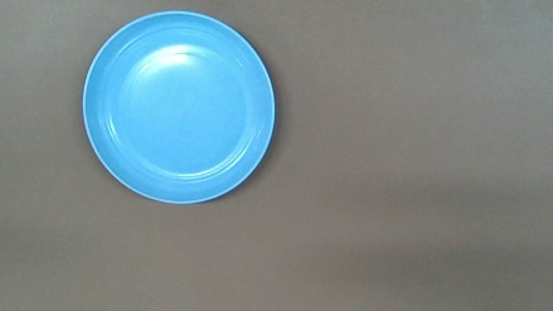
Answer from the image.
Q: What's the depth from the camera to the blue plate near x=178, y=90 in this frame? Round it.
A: about 52 centimeters
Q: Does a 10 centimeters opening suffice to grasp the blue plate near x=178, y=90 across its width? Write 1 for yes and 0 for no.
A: 0
